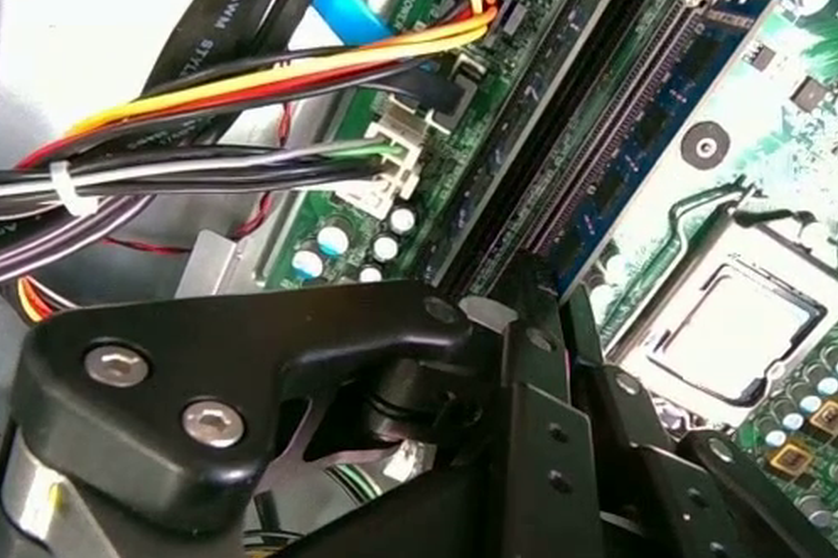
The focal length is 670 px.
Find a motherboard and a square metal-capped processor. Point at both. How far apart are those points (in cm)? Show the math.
Motherboard: pixel (766, 145), depth ≈ 16.4 cm
Square metal-capped processor: pixel (735, 316), depth ≈ 18.2 cm
Offset across the image ≈ 4.1 cm
Depth offset = 18.2 − 16.4 = 1.8 cm
Total distance = √(offset across the image² + depth offset²) = √(4.1² + 1.8²) = 4.5 cm
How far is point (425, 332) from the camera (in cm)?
10.9
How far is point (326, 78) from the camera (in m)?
0.111
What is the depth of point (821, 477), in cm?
21.8
